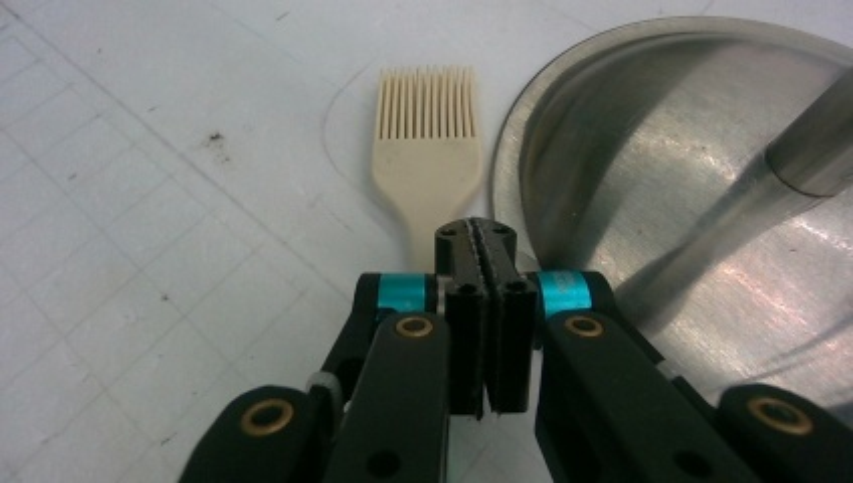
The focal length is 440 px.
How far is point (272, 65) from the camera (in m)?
0.150
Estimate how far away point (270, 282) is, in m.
0.117
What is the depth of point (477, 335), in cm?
7.2
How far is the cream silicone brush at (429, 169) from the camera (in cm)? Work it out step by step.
Physical size: about 3.3 cm
Opposite edges: (371, 169), (481, 169)
Size in the image = 481 - 371 = 110 px
Depth = focal length * physical size / size in the image = 440 * 3.3 / 110 = 13.2 cm
